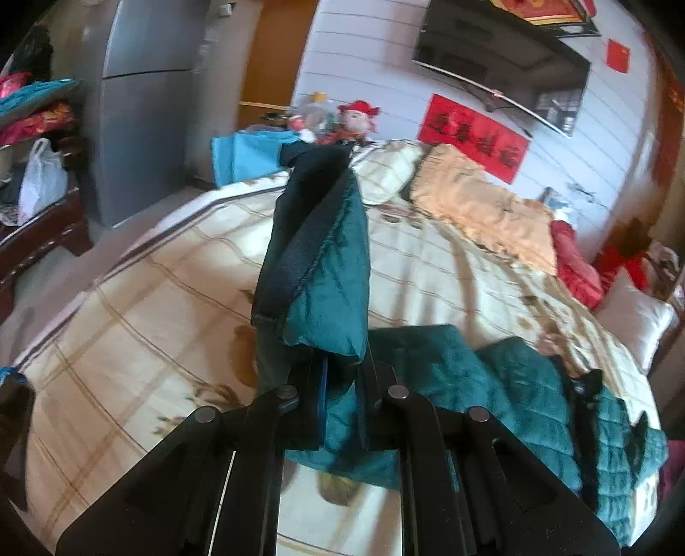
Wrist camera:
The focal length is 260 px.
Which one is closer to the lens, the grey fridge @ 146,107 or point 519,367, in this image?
point 519,367
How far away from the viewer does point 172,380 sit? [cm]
21.5cm
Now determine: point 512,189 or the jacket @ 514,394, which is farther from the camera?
point 512,189
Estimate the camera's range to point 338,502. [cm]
16.8cm
